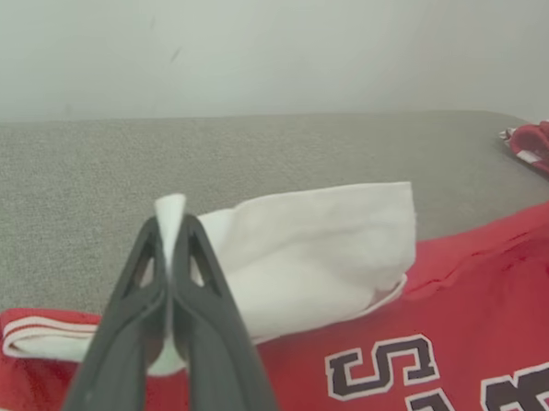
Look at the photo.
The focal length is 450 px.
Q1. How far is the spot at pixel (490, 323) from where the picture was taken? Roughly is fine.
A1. about 0.29m

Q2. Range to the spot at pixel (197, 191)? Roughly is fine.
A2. about 0.29m

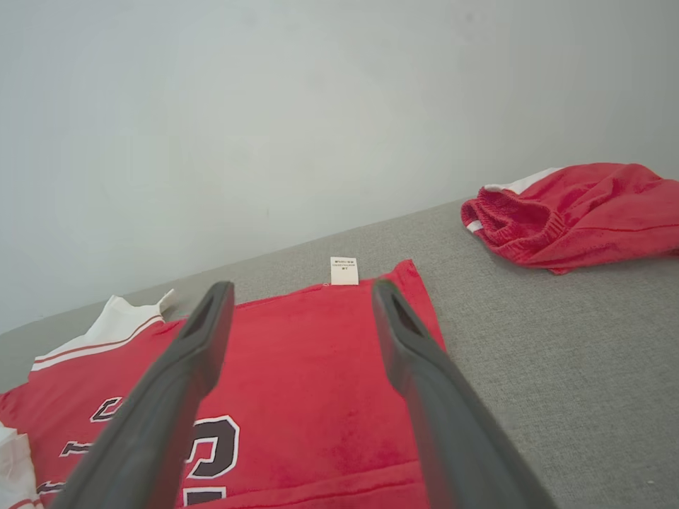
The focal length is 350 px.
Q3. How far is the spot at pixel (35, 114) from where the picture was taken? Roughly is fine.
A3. about 0.54m

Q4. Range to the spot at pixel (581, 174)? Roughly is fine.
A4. about 0.34m

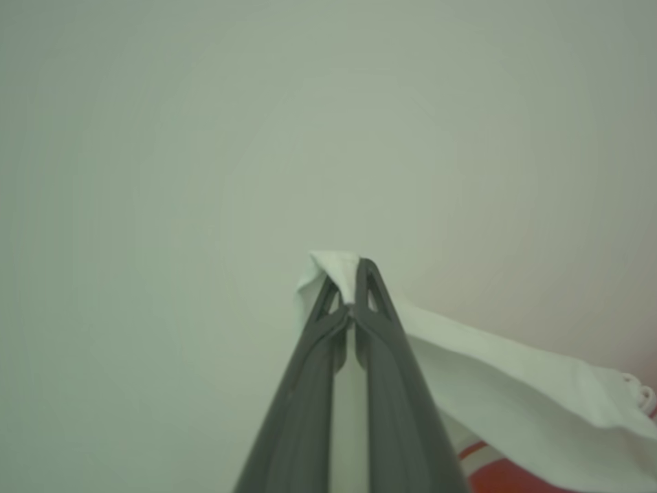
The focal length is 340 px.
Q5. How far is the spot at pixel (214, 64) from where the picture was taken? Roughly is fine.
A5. about 0.23m

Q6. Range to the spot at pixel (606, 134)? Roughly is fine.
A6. about 0.29m

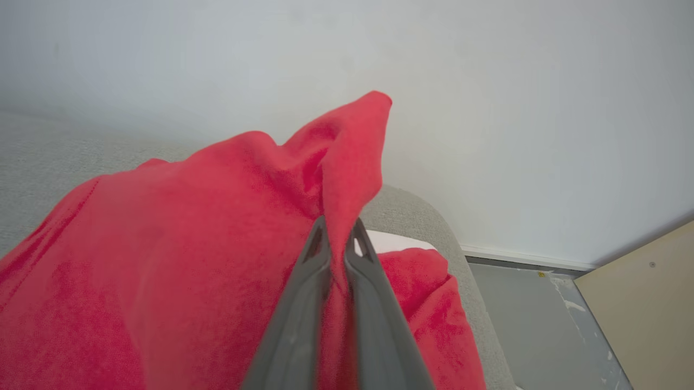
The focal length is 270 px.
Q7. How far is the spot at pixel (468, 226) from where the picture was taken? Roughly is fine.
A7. about 0.55m

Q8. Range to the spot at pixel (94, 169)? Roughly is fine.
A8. about 0.21m

